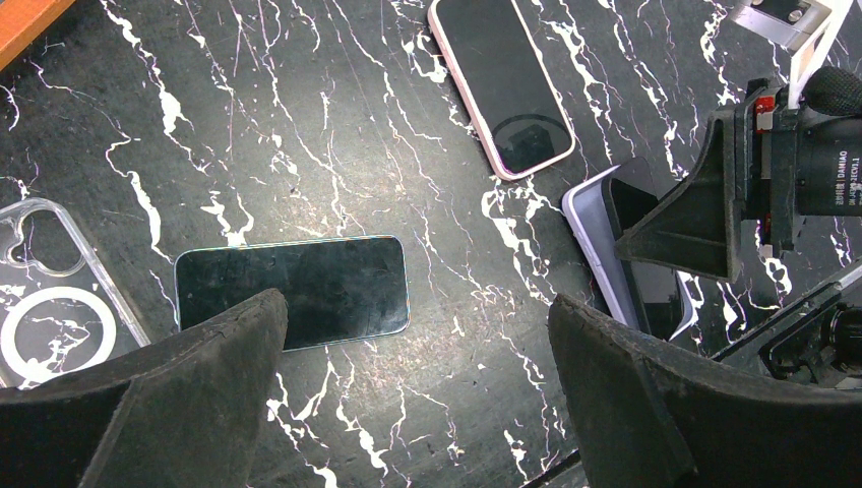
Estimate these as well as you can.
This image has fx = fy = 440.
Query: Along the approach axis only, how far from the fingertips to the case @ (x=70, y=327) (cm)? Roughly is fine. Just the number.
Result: 5
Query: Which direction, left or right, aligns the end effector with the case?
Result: left
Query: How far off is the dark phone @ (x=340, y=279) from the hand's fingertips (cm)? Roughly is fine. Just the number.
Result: 16
